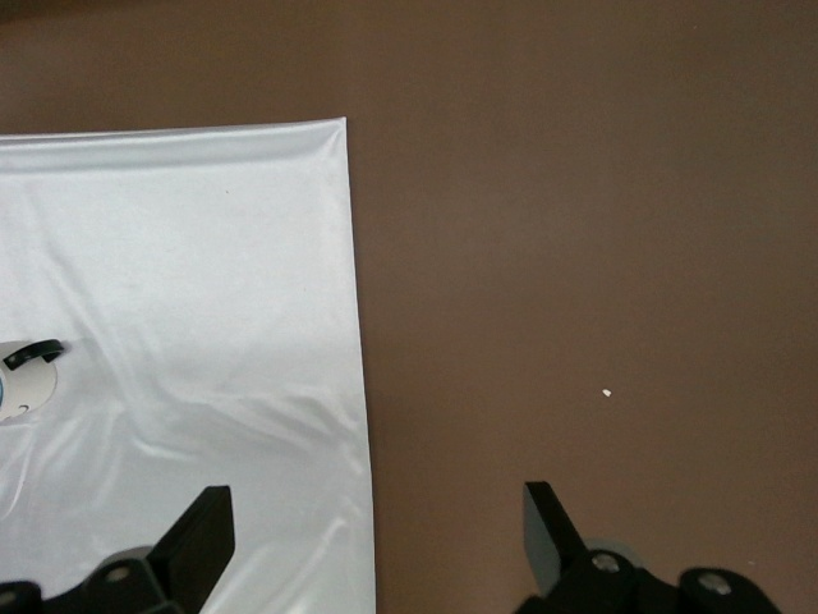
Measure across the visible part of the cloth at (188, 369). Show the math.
Actual span: about 37.1 cm
Endpoints: (59, 373), (360, 365)
Span in the image = sqrt((360 - 59)^2 + (373 - 365)^2) = 301 px
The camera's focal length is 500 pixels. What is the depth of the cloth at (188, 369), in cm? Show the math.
Distance from the camera = focal length * actual span / span in the image = 500 * 37.1 / 301 = 61.6 cm
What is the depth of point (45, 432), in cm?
60.5
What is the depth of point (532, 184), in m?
0.60
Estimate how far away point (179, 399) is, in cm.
60.7
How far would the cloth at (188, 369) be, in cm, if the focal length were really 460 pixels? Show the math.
Distance from the camera = focal length * actual span / span in the image = 460 * 37.1 / 301 = 56.7 cm
